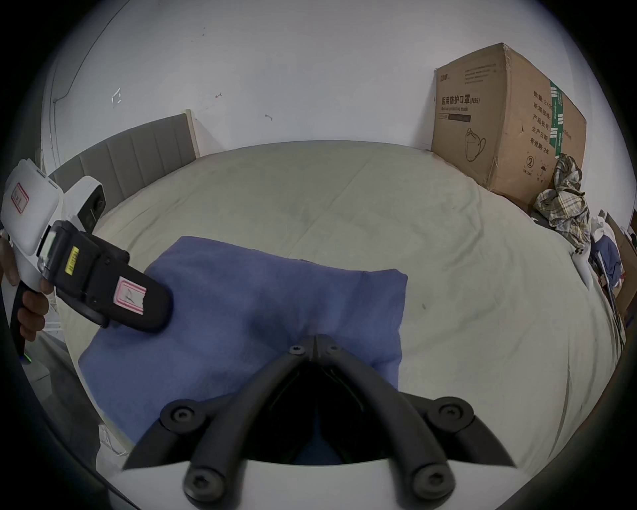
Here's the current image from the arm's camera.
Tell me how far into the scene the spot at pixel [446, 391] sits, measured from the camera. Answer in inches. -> 3.4
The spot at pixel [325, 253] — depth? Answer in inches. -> 7.7
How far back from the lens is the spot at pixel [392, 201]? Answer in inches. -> 11.3
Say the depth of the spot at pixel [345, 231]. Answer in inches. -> 8.8
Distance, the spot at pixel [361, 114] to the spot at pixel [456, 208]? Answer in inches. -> 33.3
